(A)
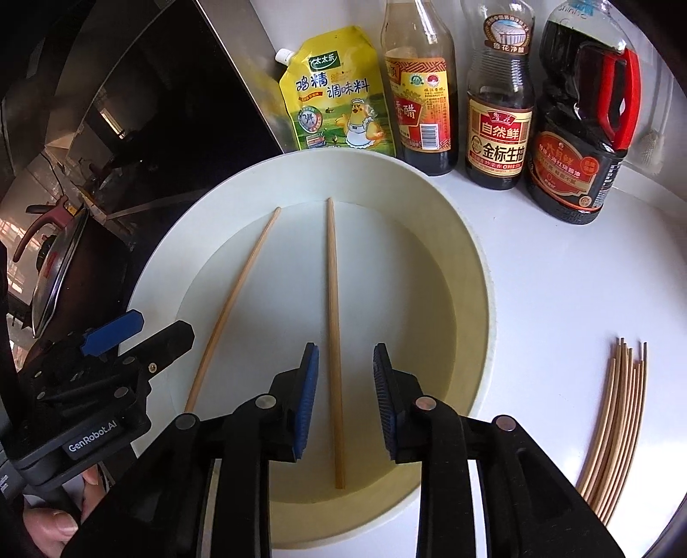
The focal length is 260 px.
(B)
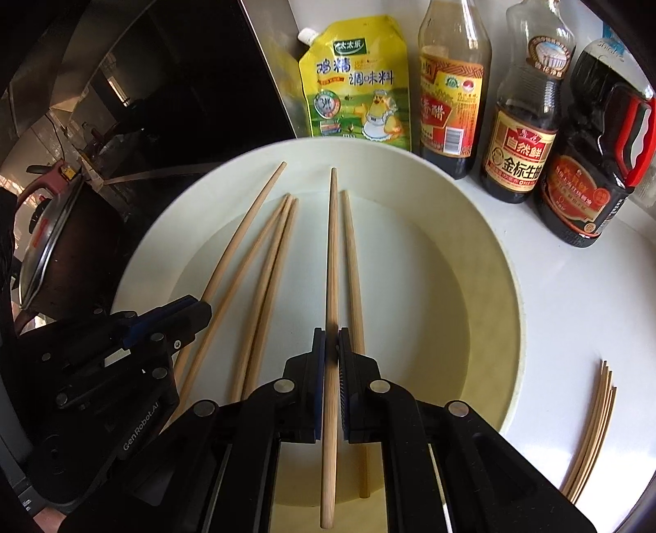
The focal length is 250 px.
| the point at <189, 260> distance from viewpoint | 23.1 cm. |
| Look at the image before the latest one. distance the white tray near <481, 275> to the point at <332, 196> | 16.8 cm. |
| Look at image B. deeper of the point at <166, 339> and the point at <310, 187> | The point at <310, 187>. |
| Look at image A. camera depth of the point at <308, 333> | 19.3 cm. |
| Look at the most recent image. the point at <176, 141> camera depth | 31.6 cm. |
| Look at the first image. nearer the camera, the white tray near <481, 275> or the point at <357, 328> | The white tray near <481, 275>. |
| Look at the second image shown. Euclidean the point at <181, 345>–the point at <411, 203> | 18.4 cm. |
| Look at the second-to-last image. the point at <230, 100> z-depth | 21.4 cm. |
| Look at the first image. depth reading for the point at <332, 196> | 24.0 cm. |
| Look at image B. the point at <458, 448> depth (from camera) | 5.0 cm. |
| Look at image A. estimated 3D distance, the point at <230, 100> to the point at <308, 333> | 26.4 cm. |
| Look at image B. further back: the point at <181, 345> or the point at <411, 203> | The point at <411, 203>. |
